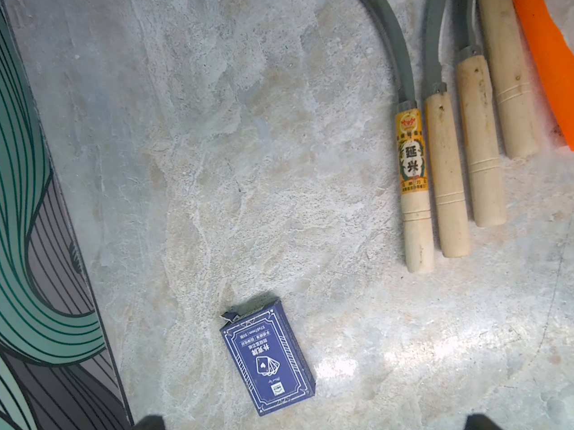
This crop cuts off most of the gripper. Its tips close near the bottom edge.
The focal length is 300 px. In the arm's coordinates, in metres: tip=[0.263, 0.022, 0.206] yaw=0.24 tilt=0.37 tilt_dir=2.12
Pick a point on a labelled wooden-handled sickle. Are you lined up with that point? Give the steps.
Labelled wooden-handled sickle: at (512, 82)
Going straight down, the gripper lands at: (337, 283)
Error right in the image ≈ 0.137 m
Error up in the image ≈ 0.158 m
Image right, in the arm's axes = (cos(yaw), sin(yaw)) = (cos(0.24), sin(0.24)) = (0.971, 0.238)
Image up, in the arm's axes = (-sin(yaw), cos(yaw)) = (-0.238, 0.971)
Move = error right × image right + error up × image up = 0.137 × (0.971, 0.238) + 0.158 × (-0.238, 0.971) = (0.095, 0.186) m
Target = tip + move = (0.263, 0.022) + (0.095, 0.186) = (0.358, 0.208) m
Length of the move = √(0.095² + 0.186²) = 0.209 m
Lined up (within 0.02 m)? 0.209 ≥ 0.02, so no
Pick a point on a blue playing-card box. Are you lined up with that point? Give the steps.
Blue playing-card box: at (259, 337)
Going straight down, the gripper lands at: (337, 283)
Error right in the image ≈ -0.072 m
Error up in the image ≈ -0.045 m
Image right, in the arm's axes = (cos(yaw), sin(yaw)) = (cos(0.24), sin(0.24)) = (0.971, 0.238)
Image up, in the arm's axes = (-sin(yaw), cos(yaw)) = (-0.238, 0.971)
Move = error right × image right + error up × image up = -0.072 × (0.971, 0.238) + (-0.045) × (-0.238, 0.971) = (-0.059, -0.061) m
Target = tip + move = (0.263, 0.022) + (-0.059, -0.061) = (0.204, -0.039) m
Length of the move = √((-0.059)² + (-0.061)²) = 0.085 m
Lined up (within 0.02 m)? 0.085 ≥ 0.02, so no
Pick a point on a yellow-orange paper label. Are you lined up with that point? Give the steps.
Yellow-orange paper label: at (409, 127)
Going straight down, the gripper lands at: (337, 283)
Error right in the image ≈ 0.060 m
Error up in the image ≈ 0.128 m
Image right, in the arm's axes = (cos(yaw), sin(yaw)) = (cos(0.24), sin(0.24)) = (0.971, 0.238)
Image up, in the arm's axes = (-sin(yaw), cos(yaw)) = (-0.238, 0.971)
Move = error right × image right + error up × image up = 0.060 × (0.971, 0.238) + 0.128 × (-0.238, 0.971) = (0.028, 0.139) m
Target = tip + move = (0.263, 0.022) + (0.028, 0.139) = (0.291, 0.161) m
Length of the move = √(0.028² + 0.139²) = 0.142 m
Lined up (within 0.02 m)? 0.142 ≥ 0.02, so no
